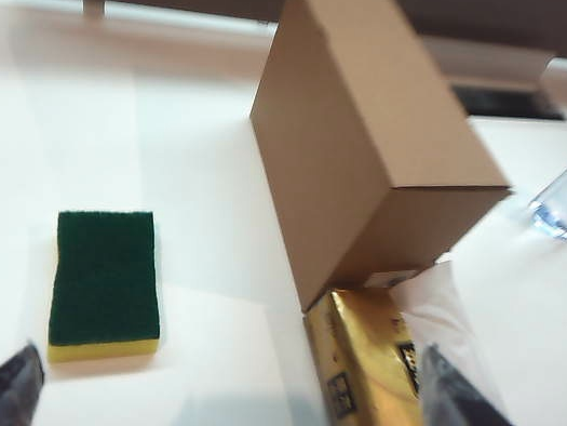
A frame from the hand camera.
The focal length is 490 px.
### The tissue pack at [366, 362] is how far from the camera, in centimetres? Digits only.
33.2

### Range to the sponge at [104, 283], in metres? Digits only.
0.346

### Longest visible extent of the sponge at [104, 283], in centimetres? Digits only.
10.6

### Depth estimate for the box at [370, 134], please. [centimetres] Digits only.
31.4

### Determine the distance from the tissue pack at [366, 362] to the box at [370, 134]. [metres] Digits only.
0.154

